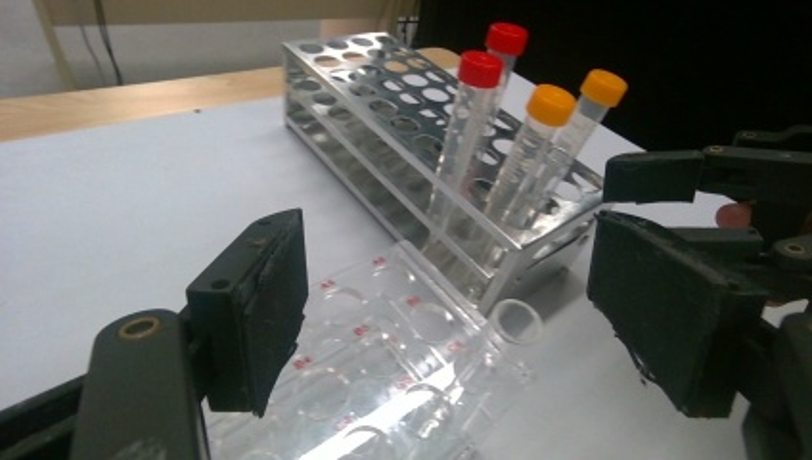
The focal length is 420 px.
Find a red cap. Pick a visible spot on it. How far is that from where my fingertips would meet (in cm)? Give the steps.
Where the fingertips would meet: pixel (443, 237), depth: about 11.2 cm
Red cap: pixel (506, 41), depth: about 22.6 cm
Forward = object depth - fingertip depth = 22.6 - 11.2 = 11.4 cm
Right of the fingertips: about 4.5 cm
Down from the fingertips: about -10.5 cm
Straight-line distance = sqrt(forward^2 + right^2 + down^2) = sqrt(11.4^2 + 4.5^2 + (-10.5)^2) = 16.1 cm
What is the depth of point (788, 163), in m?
0.168
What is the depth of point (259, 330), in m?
0.075
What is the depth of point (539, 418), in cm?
21.4
